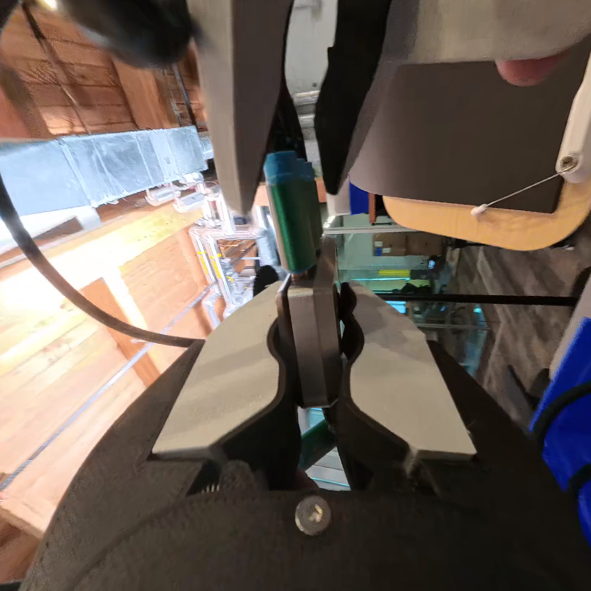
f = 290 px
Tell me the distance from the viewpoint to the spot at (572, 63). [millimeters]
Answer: 198 mm
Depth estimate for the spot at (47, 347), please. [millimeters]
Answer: 2243 mm
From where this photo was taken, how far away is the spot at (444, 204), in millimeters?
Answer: 324 mm
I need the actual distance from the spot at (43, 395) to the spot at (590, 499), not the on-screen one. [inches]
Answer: 114.3 in
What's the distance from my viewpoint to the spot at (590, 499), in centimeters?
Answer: 31.4 cm
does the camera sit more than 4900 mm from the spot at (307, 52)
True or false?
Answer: false
